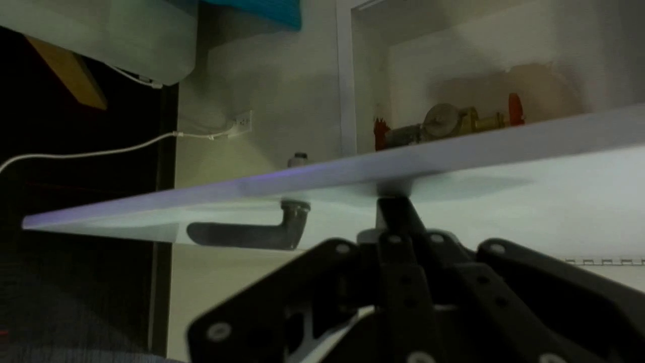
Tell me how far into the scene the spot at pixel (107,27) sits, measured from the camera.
Somewhere near 94.0 cm.

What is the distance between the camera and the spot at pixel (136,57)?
Depth: 104.0 cm.

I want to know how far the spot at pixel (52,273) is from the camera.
118.9 cm, roughly.

